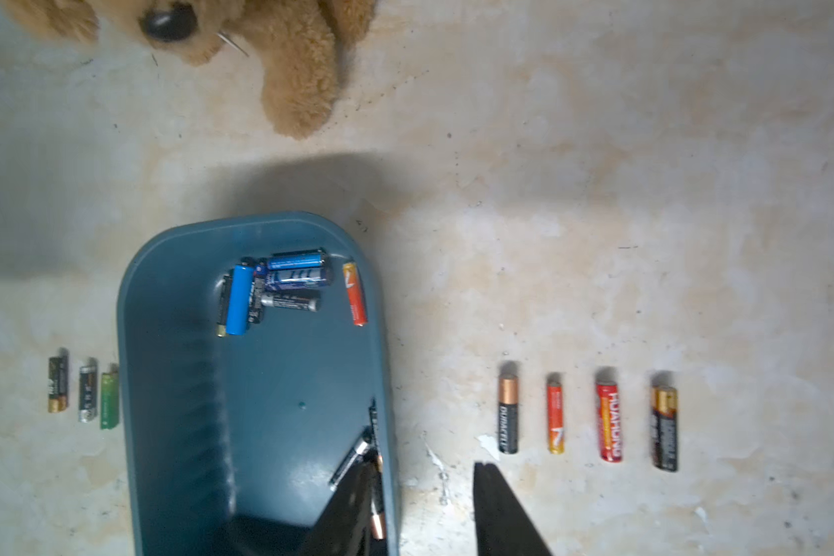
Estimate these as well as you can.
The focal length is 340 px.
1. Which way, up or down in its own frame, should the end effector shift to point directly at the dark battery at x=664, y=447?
down
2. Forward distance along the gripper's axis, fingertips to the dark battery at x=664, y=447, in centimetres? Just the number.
8.9
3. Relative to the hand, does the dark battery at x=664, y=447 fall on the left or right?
right
